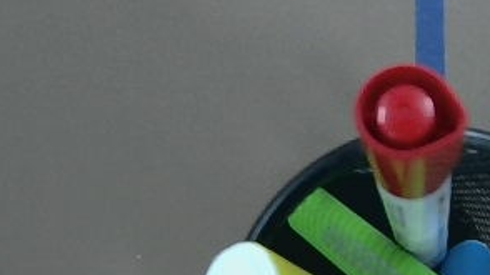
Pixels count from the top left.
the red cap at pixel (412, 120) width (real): 1.6 centimeters.
